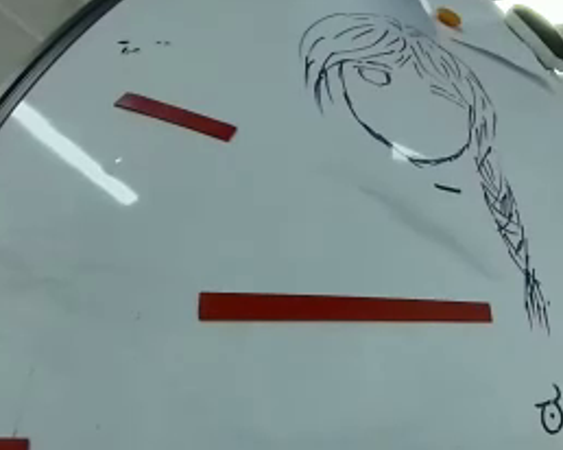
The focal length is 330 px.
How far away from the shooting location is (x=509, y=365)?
117 mm

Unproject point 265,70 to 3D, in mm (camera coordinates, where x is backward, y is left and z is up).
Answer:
(-205, 13, 89)

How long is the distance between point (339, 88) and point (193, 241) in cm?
13.0

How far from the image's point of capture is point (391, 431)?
0.329 feet

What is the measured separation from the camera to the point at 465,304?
0.133 metres

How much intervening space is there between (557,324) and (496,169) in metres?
0.114

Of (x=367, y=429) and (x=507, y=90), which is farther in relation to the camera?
(x=507, y=90)

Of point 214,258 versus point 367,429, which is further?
point 214,258

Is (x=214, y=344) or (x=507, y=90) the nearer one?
(x=214, y=344)

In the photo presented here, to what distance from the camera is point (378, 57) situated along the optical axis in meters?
0.238

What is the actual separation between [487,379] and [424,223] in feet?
0.274

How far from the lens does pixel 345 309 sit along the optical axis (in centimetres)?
12.8

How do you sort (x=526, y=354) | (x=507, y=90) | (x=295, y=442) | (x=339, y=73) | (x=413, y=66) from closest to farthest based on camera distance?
1. (x=295, y=442)
2. (x=526, y=354)
3. (x=339, y=73)
4. (x=413, y=66)
5. (x=507, y=90)

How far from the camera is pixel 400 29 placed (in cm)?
27.7

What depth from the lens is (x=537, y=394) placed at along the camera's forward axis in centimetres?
10.8

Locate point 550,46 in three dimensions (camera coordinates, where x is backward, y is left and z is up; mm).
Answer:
(-335, -312, 266)

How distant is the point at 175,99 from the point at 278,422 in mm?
159

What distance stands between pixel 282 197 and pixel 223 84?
0.268 ft

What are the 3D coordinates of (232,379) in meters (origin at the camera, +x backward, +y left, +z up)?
(-0.110, 0.019, -0.050)

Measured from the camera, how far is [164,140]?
16.6 cm

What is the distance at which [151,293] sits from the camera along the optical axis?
0.411 feet

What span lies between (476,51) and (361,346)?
330 millimetres

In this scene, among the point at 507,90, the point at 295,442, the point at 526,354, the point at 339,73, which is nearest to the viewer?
the point at 295,442
